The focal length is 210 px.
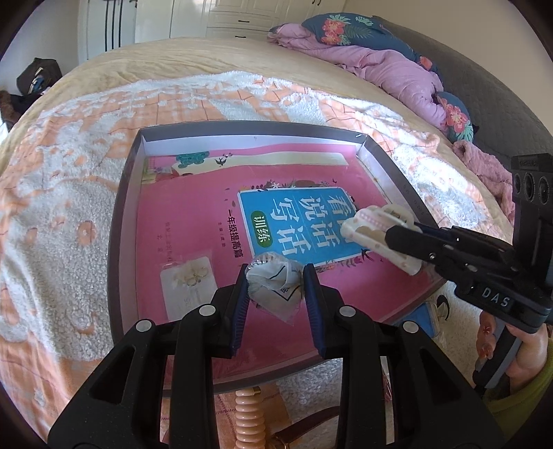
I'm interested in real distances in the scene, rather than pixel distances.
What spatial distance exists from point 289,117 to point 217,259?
0.880 ft

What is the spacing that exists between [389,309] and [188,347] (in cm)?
17.2

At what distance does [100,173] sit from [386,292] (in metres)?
0.316

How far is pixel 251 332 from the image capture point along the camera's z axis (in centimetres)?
12.9

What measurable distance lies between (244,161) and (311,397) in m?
0.228

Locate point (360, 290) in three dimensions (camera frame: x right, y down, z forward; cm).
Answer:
(7.3, 6.1, 16.7)

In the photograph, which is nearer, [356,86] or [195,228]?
[195,228]

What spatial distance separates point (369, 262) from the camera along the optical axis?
18.6cm

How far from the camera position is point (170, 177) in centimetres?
18.9

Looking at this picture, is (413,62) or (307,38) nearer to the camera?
(413,62)

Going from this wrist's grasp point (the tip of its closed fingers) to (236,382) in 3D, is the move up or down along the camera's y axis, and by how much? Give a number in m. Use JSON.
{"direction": "down", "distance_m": 0.047}

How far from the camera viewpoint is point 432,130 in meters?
0.670

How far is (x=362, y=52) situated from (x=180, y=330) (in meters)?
1.326

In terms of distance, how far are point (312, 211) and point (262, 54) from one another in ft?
2.904

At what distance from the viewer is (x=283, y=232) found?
0.180 m

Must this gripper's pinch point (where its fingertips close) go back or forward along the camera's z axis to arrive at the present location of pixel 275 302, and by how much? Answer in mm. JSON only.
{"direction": "back", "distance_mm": 23}

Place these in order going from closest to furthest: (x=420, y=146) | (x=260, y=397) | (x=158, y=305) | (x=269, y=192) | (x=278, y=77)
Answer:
(x=260, y=397)
(x=158, y=305)
(x=269, y=192)
(x=420, y=146)
(x=278, y=77)

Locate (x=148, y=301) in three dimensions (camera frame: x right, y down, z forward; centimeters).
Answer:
(-8.9, 5.6, 12.1)

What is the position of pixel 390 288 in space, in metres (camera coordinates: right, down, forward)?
(0.109, 0.065, 0.174)

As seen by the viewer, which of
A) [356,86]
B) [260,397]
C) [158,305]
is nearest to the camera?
[260,397]

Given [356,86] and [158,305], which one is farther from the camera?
[356,86]

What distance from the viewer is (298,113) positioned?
1.093 feet

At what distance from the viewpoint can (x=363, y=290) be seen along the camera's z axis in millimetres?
167

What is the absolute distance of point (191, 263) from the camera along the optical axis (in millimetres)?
138

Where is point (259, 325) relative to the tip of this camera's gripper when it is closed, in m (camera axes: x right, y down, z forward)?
(-0.012, 0.037, 0.002)

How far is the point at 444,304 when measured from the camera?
0.583 ft

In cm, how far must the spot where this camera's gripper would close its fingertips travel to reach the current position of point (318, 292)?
4.4
